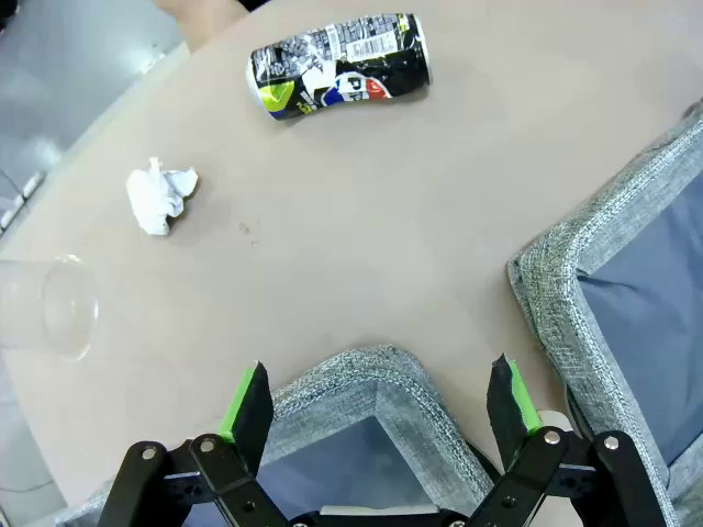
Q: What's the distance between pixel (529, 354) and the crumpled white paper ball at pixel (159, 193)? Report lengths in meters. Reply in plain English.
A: Looks like 0.263 metres.
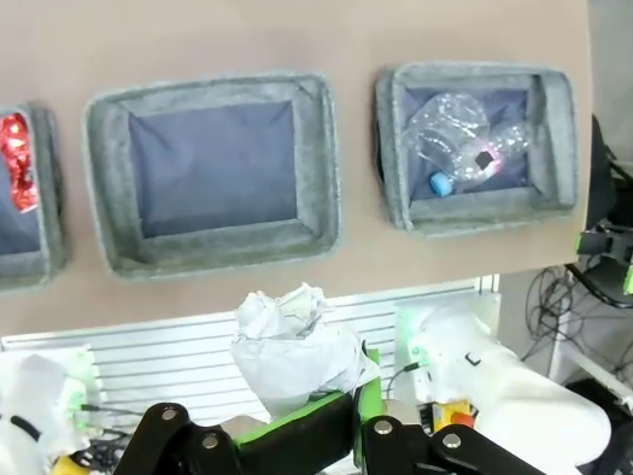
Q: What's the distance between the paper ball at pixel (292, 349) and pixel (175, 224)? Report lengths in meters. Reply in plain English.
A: Looks like 0.461 metres.
